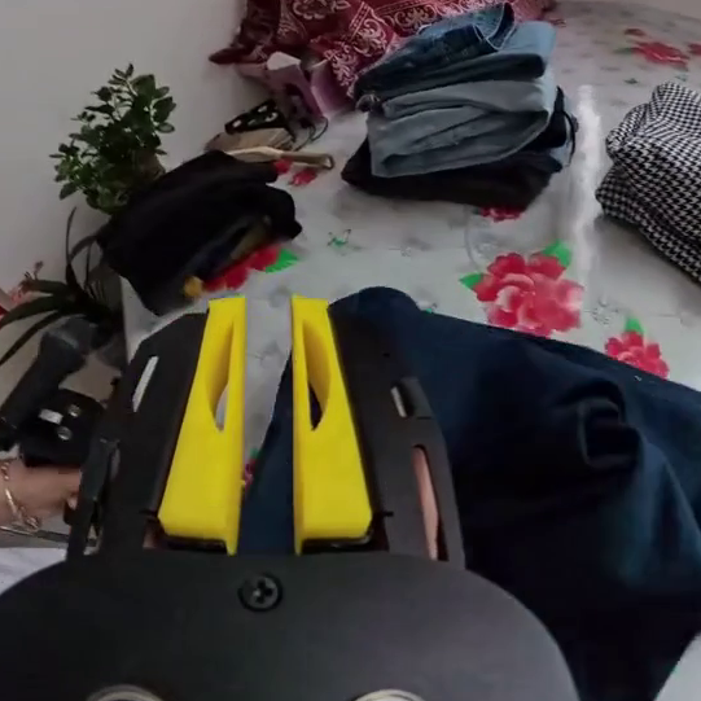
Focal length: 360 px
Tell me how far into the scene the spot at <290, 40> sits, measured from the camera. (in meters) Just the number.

1.00

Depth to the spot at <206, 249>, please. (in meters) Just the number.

0.68

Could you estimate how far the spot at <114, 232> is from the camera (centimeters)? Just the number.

63

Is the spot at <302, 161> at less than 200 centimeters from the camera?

yes

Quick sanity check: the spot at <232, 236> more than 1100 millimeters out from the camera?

no

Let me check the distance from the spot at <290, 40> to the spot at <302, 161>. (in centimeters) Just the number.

57

